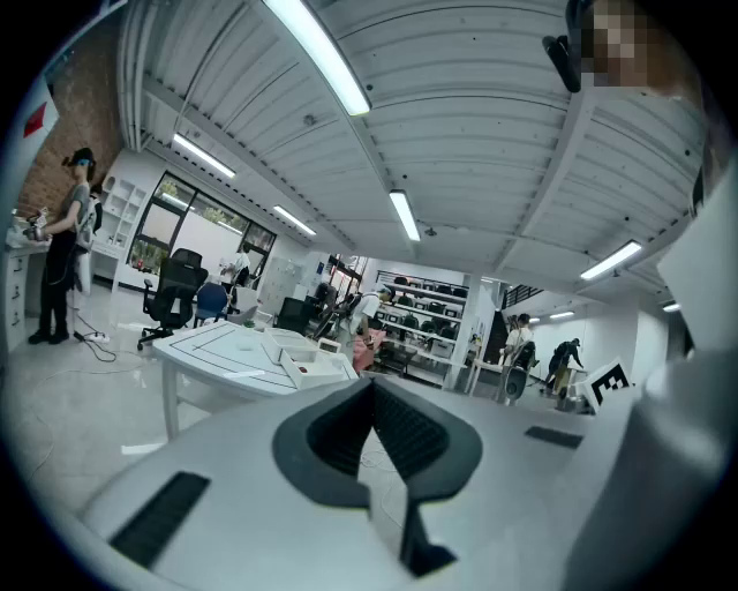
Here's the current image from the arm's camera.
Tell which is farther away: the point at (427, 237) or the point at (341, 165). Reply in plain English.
The point at (427, 237) is farther.

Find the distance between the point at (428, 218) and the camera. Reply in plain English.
2.75 metres, roughly.

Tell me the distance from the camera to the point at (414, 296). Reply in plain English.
The depth is 3.91 metres.

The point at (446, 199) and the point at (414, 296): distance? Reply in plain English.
It comes to 2.24 metres.

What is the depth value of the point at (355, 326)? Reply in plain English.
The point at (355, 326) sits about 2.06 metres away.

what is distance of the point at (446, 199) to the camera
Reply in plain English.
I'd estimate 2.14 metres.

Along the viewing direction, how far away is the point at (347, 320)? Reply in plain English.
It's roughly 2.09 metres from the lens.

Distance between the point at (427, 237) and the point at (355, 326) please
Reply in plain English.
The distance is about 2.39 metres.

